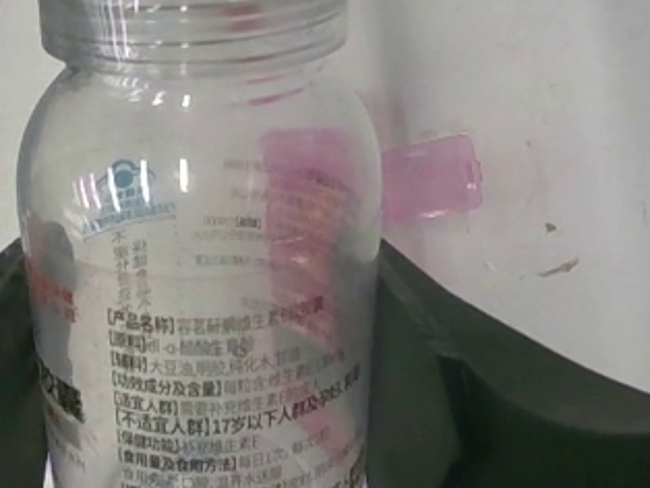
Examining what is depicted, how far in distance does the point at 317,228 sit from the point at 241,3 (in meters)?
0.029

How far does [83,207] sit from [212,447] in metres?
0.035

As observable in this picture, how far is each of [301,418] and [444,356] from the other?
25 millimetres

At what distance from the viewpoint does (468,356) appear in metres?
0.092

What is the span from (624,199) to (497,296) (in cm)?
6.4

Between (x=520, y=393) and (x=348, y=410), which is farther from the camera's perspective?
(x=348, y=410)

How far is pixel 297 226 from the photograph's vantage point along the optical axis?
0.320 ft

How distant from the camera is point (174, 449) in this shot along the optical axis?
10.5 centimetres

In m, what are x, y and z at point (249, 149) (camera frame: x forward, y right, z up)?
(0.092, -0.009, 0.011)

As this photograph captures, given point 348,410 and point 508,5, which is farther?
point 508,5

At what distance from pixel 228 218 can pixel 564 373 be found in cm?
3.9

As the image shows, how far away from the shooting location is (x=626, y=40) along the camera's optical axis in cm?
34.5

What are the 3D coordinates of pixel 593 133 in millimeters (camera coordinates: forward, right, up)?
(339, 107, 46)

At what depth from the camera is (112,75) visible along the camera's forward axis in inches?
3.54

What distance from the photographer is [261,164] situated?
0.093 metres

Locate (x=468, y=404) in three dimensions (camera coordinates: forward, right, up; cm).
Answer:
(8.3, 1.4, -1.5)

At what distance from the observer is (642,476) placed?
0.053 metres

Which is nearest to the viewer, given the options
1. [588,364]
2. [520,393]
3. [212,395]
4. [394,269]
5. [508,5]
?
[520,393]

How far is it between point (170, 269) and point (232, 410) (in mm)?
21

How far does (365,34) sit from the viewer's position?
0.347m

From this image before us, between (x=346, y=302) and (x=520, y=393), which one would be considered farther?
(x=346, y=302)

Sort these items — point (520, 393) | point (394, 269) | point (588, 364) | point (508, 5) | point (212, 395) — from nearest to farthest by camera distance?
point (520, 393)
point (212, 395)
point (394, 269)
point (588, 364)
point (508, 5)

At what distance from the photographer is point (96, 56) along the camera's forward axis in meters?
0.090
